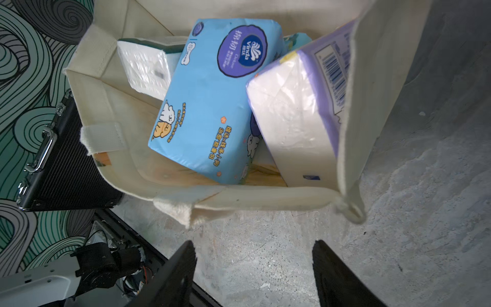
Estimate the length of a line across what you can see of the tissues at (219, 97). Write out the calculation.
True size ~ 13.7 cm
Edges: (193, 170), (248, 19)
Size in pixels = sqrt((248 - 193)**2 + (170 - 19)**2) = 161 px
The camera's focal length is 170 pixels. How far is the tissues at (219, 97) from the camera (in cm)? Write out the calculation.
Depth = focal length * true size / size in pixels = 170 * 13.7 / 161 = 14.5 cm
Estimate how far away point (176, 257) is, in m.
0.080
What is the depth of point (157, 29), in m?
0.249
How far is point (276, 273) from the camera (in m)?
0.340
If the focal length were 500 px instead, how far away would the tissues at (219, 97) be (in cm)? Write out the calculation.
Depth = focal length * true size / size in pixels = 500 * 13.7 / 161 = 42.5 cm
